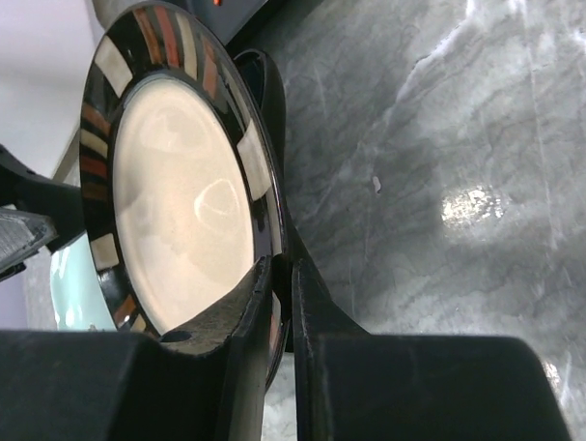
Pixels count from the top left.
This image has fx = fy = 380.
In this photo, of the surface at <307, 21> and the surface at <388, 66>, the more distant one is the surface at <307, 21>.
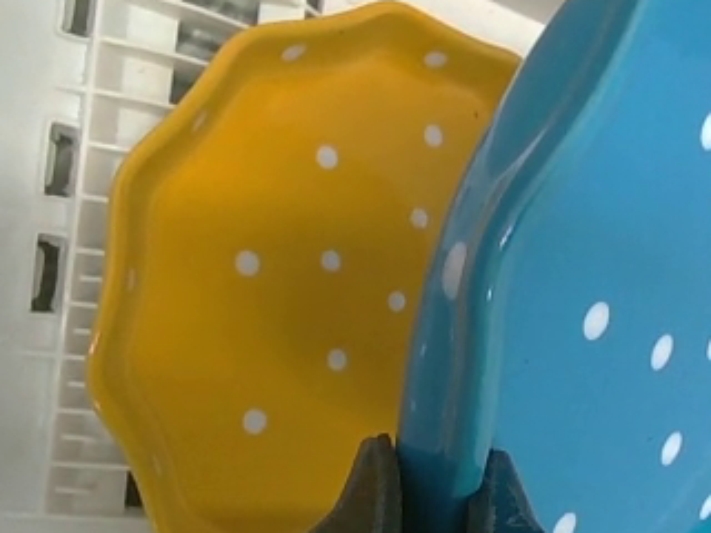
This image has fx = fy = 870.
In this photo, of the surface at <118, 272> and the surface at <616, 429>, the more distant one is the surface at <118, 272>.
